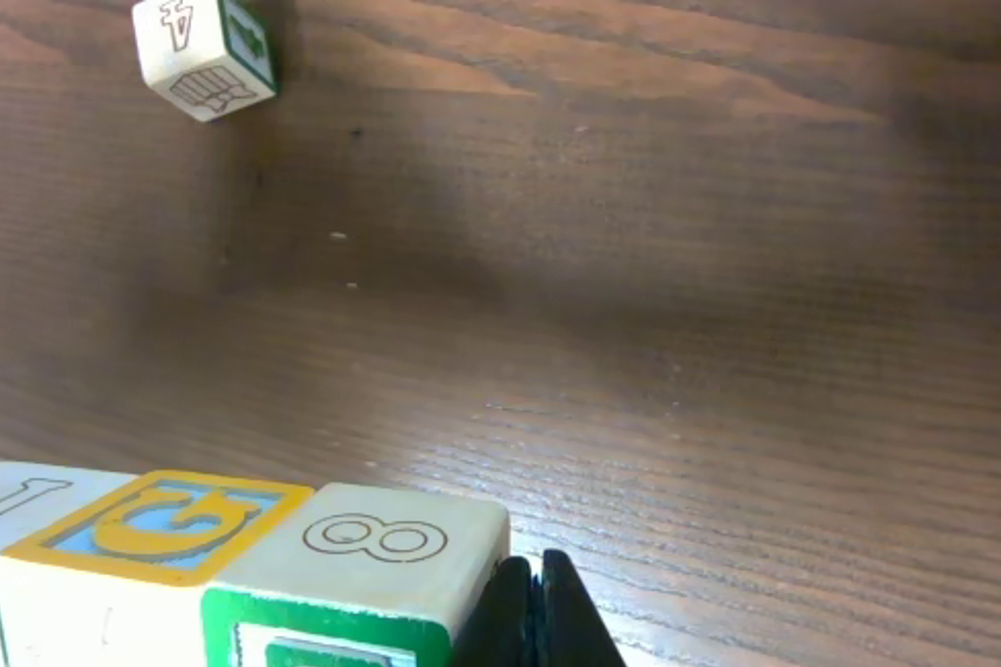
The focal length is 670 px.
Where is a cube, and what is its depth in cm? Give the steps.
Position in the image: (202, 37)
Edges: (143, 67), (267, 42)
Size in the image = √((267 - 143)² + (67 - 42)²) = 126 px
Real size ≈ 4.1 cm
Depth = focal length × real size / size in the image = 670 × 4.1 / 126 = 21.8 cm
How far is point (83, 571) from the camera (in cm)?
8.1
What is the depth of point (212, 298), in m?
0.228
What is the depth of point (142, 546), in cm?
8.7
